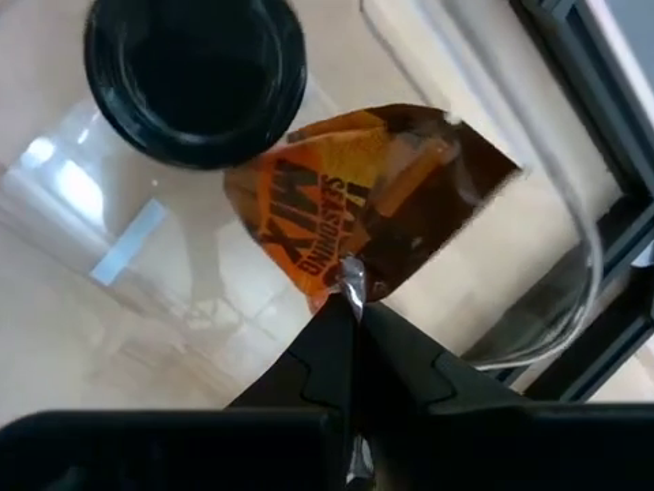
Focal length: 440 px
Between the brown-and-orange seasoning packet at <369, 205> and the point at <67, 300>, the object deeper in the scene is the point at <67, 300>.
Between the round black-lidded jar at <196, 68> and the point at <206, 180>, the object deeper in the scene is the point at <206, 180>.
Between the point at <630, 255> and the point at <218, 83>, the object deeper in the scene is the point at <630, 255>.
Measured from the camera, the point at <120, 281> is 7.9 inches away.
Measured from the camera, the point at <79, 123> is 7.1 inches away.
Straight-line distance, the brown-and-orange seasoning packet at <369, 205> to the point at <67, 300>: 6.4 inches.
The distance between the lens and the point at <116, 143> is 7.3 inches.
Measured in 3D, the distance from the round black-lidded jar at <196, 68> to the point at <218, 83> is 0.2 inches.
